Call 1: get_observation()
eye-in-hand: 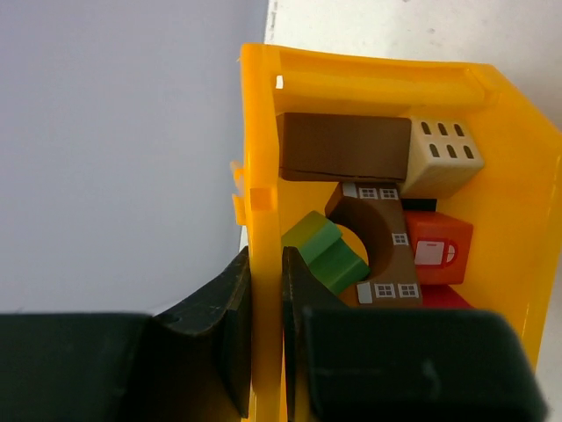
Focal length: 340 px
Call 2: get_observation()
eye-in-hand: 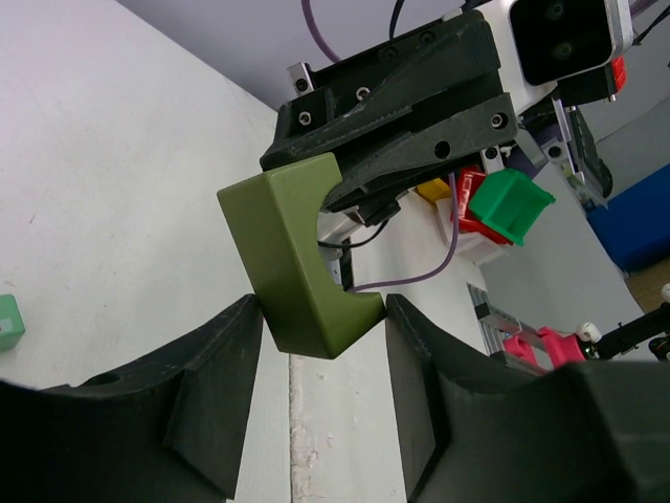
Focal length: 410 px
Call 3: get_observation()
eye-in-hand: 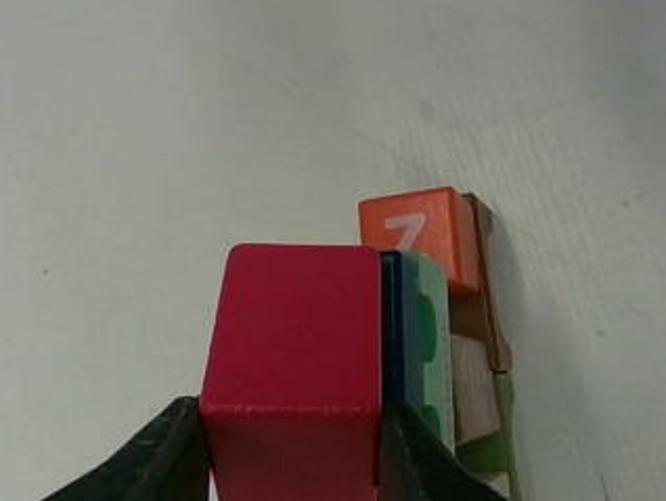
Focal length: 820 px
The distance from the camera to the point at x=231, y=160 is 13.5 inches.
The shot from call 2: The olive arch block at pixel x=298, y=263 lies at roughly 5.3 inches from the camera.
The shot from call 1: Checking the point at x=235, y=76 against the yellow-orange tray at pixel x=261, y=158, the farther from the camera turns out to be the point at x=235, y=76.
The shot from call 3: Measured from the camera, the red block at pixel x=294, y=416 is 5.5 inches away.
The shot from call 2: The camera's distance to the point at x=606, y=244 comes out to 86.7 inches.
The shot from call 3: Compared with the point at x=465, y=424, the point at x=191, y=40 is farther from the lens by 5.4 inches.
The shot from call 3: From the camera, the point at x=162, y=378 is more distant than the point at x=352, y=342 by 7.6 inches.
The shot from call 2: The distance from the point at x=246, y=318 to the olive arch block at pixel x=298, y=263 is 1.0 inches.
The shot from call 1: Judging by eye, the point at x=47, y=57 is 13.2 inches from the camera.
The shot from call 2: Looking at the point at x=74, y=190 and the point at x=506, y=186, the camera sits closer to the point at x=74, y=190.
